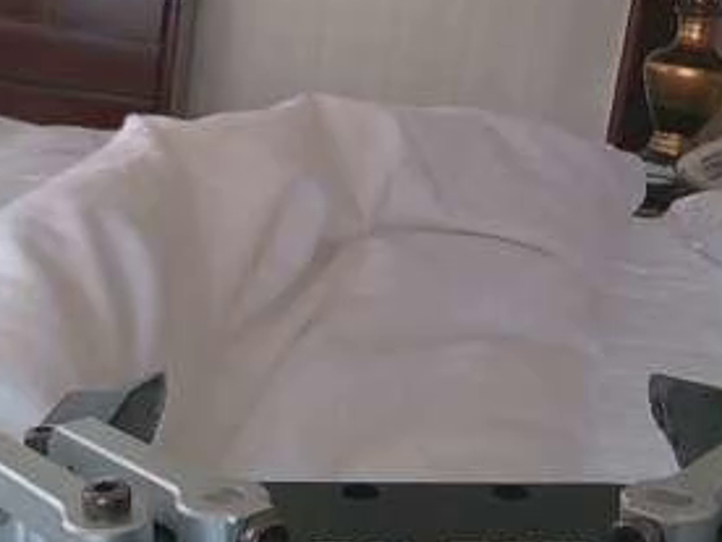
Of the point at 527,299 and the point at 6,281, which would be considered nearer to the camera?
the point at 6,281

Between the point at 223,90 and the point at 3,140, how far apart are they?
7.164ft

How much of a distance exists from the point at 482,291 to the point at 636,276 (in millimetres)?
801

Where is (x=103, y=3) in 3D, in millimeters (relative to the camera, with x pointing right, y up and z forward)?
(-801, 830, 3113)

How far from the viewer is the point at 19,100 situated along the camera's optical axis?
10.427ft

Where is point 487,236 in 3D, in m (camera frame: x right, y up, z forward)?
(0.101, 0.028, 0.819)

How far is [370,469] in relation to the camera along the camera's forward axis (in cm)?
50.9

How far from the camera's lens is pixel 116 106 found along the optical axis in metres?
3.20

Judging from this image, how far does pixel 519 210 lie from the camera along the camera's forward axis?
0.90m

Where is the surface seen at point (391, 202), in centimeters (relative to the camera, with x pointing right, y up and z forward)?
(2.2, 5.0, 73.4)

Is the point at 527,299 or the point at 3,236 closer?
the point at 3,236

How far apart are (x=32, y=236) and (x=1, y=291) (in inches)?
1.63

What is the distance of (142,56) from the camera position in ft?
10.37

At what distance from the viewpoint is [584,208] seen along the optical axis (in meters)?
1.08

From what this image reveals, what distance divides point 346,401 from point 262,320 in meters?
0.06

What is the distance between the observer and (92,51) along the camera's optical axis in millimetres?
3146

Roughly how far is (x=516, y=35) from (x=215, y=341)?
3337mm

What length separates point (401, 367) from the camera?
0.60 m

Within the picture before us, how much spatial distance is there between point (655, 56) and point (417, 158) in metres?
1.87

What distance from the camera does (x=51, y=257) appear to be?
36.9 centimetres
